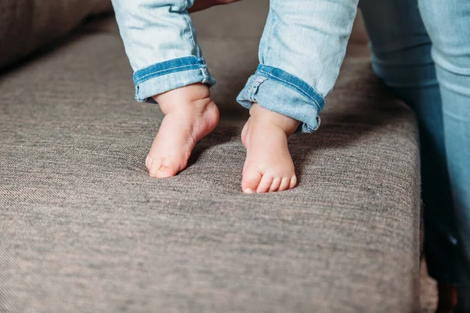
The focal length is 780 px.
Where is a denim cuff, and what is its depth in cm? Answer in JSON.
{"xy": [283, 96], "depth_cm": 79.3}
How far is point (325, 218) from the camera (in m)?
0.707
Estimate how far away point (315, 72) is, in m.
0.792
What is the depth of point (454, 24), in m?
0.819
